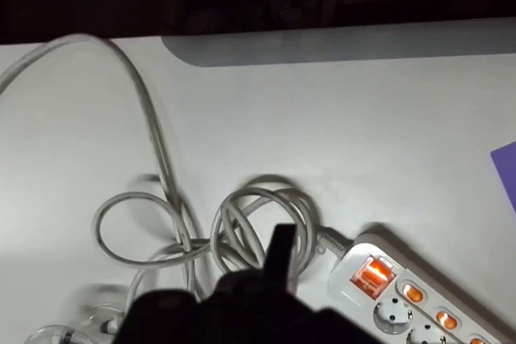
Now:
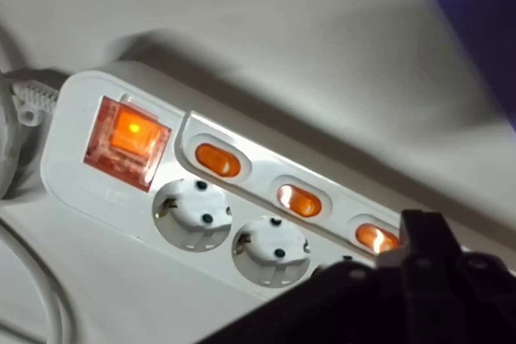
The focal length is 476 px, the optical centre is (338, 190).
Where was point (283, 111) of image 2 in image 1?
[440, 271]
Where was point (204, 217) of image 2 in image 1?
[390, 316]
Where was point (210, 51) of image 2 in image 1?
[411, 236]
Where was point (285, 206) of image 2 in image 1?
[441, 321]
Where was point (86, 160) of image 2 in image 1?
[350, 280]
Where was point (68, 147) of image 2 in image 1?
[345, 273]
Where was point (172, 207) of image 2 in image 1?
[377, 308]
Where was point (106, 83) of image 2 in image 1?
[373, 249]
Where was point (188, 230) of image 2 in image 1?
[382, 321]
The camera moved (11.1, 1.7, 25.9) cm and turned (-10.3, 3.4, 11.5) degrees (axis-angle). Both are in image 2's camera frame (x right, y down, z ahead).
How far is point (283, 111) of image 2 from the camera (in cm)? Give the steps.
Match in image 1: (440, 271)
Lens distortion: small
Without the rotation = (440, 271) rotated by (10.3, -3.4, -11.5) degrees = (415, 166)
Shift in x = 415 - 283 = 132 px
Pixels from centre = 415 - 338 = 77 px
Depth = (focal length * move right - pixels from centre * move ahead) / shift = (476 * 11.1 - 77 * 25.9) / 132 = (5283.6 - 1994.3) / 132 = 3289.3 / 132 = 24.9 cm
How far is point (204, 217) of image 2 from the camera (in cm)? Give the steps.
Match in image 1: (390, 316)
Lens distortion: small
Without the rotation = (390, 316) rotated by (10.3, -3.4, -11.5) degrees = (375, 218)
Shift in x = 375 - 204 = 171 px
Pixels from centre = 375 - 338 = 37 px
Depth = (focal length * move right - pixels from centre * move ahead) / shift = (476 * 11.1 - 37 * 25.9) / 171 = (5283.6 - 958.3) / 171 = 4325.3 / 171 = 25.3 cm
